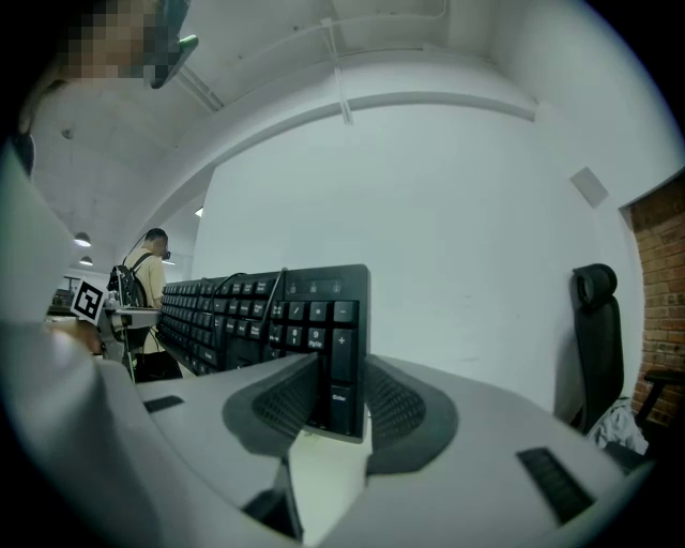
more distant: the point at (411,274) or the point at (269,148) - The point at (269,148).
d(the point at (390,207), the point at (318,161)) - 16.2 inches.
est. distance the point at (431,295) to the point at (467,224) - 11.2 inches.
distance from camera to the point at (467,224) - 18.4 inches.
the point at (269,148) / the point at (320,150) distance - 14.7 inches.
the point at (390,207) depth - 21.3 inches.
deeper of the point at (320,150) and the point at (431,295) - The point at (320,150).
camera depth of the point at (318,161) - 25.6 inches.
